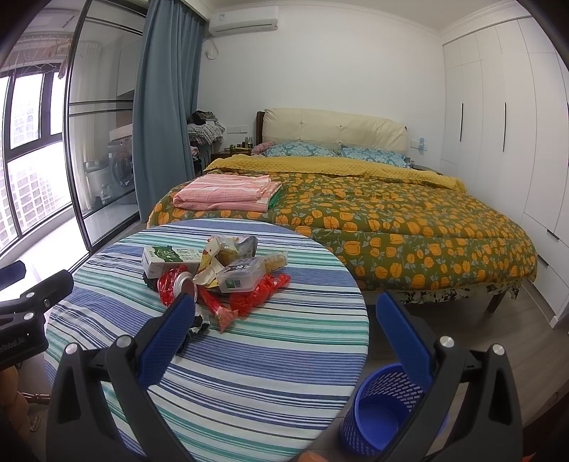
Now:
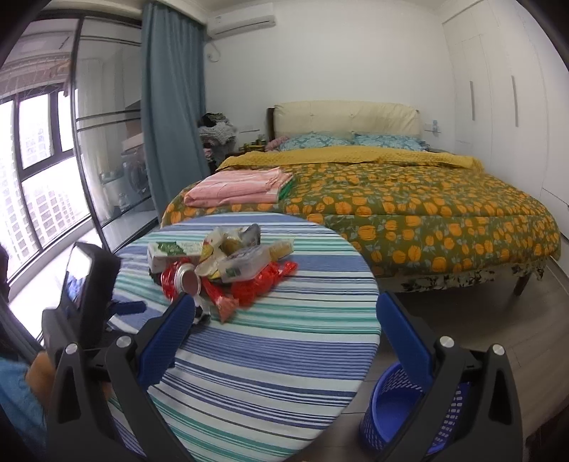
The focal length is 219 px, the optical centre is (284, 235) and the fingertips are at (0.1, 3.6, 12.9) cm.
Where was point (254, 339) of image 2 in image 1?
[254, 348]
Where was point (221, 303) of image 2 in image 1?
[221, 313]
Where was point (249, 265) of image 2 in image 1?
[249, 278]
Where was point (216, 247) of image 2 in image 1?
[213, 256]
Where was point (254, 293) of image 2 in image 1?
[251, 304]
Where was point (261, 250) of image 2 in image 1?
[259, 263]
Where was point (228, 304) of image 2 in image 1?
[228, 315]
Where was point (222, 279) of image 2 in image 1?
[220, 289]
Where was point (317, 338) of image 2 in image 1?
[313, 348]
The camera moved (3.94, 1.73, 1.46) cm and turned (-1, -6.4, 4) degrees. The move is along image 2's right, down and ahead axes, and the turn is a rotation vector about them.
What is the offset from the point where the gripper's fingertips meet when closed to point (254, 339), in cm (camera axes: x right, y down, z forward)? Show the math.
Same point in image 1: (254, 348)
Lens distortion: noticeable, but triangulation still works here
With the camera's turn undone = (254, 348) rotated by (1, 6.4, -4) degrees = (286, 343)
Shift in x = 286 - 254 = 32 px
Pixels from centre = 286 - 284 = 2 px
Depth = (focal length * move right - pixels from centre * move ahead) / shift = (219 * 3.94 - 2 * 1.46) / 32 = (862.86 - 2.92) / 32 = 859.94 / 32 = 26.9 cm
Right of the camera: about -3.9 cm
Down from the camera: about 14.0 cm
From the fingertips = (right, down, depth) - fingertips = (-3.9, 14.0, 26.9) - (0.1, 3.6, 12.9) = (-4.0, 10.4, 14.0) cm
Between the fingers? no
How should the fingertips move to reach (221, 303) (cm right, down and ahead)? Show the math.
Same point in image 1: (221, 313)
Lens distortion: small
With the camera's turn undone = (221, 313) rotated by (1, 6.4, -4) degrees = (252, 310)
Shift in x = 252 - 221 = 31 px
Pixels from centre = 252 - 284 = -32 px
Depth = (focal length * move right - pixels from centre * move ahead) / shift = (219 * 3.94 - (-32) * 1.46) / 31 = (862.86 - (-46.72)) / 31 = 909.58 / 31 = 29.3 cm
Right of the camera: about -9.1 cm
Down from the camera: about 9.8 cm
From the fingertips = (right, down, depth) - fingertips = (-9.1, 9.8, 29.3) - (0.1, 3.6, 12.9) = (-9.2, 6.2, 16.4) cm
Between the fingers? no
